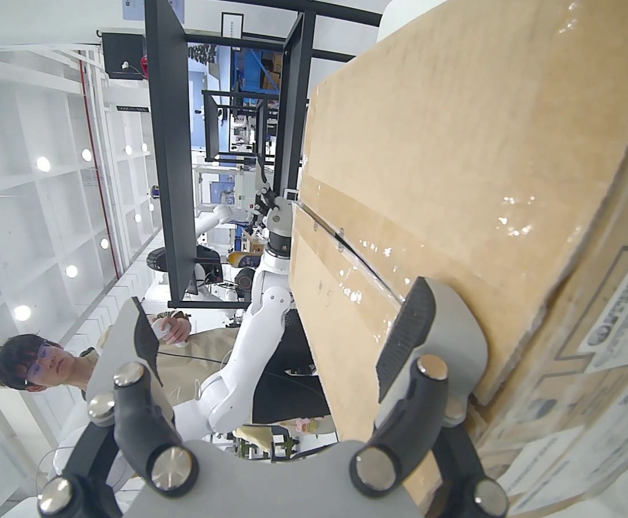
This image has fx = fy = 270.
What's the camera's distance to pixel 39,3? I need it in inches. Estimated at 78.7 inches.
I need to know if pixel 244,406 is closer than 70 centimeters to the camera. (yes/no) Yes
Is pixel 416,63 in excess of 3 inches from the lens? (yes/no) Yes
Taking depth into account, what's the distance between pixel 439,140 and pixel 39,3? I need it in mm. Looks like 3890 millimeters.
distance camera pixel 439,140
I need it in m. About 0.106 meters from the camera.
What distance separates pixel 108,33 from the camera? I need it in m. 2.264 meters.
